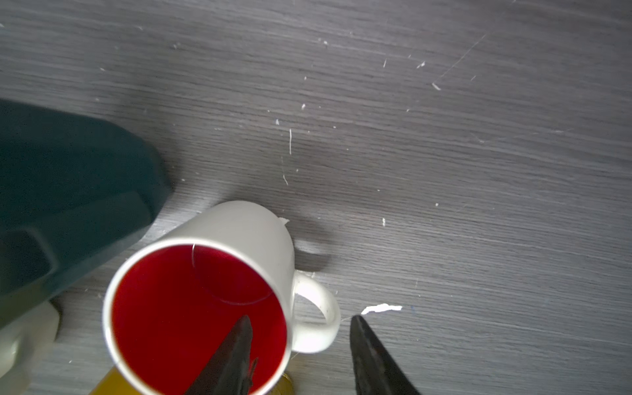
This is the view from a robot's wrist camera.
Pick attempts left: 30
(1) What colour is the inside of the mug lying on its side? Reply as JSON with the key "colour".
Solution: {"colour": "red"}
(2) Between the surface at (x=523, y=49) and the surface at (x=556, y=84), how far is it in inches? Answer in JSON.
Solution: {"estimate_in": 1.4}
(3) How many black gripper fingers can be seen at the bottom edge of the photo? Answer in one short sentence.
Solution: Two black gripper fingers can be seen.
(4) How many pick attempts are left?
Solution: 30 pick attempts
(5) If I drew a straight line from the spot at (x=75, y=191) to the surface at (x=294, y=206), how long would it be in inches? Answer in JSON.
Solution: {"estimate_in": 4.6}
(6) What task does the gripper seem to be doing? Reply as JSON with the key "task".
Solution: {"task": "reaching for a mug to grasp it"}
